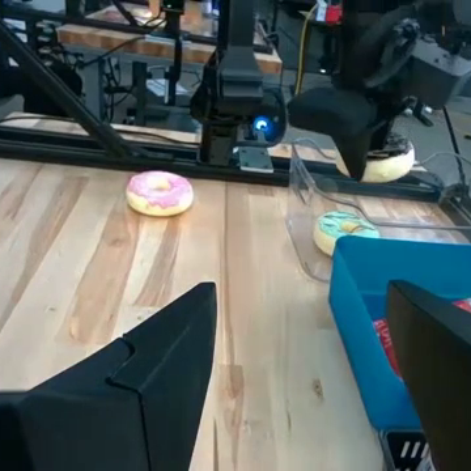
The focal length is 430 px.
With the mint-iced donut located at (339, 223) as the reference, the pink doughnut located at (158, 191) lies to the left in the picture.
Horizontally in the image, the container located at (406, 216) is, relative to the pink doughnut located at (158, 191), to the right.
